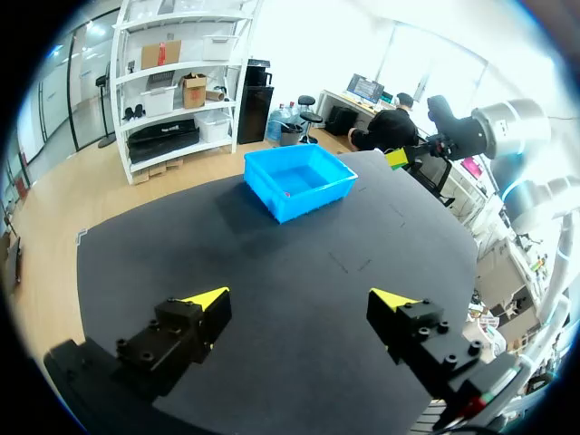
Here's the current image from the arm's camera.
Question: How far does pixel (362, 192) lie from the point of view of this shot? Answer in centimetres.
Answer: approximately 53.6 cm

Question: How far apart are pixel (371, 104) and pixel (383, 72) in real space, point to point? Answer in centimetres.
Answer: approximately 82.5 cm

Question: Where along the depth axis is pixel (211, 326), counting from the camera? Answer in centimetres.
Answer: approximately 7.6 cm

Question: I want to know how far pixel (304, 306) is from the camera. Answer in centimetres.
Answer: approximately 27.6 cm

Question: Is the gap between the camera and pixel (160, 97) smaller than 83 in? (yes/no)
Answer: yes

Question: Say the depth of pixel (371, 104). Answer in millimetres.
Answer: approximately 2458 mm

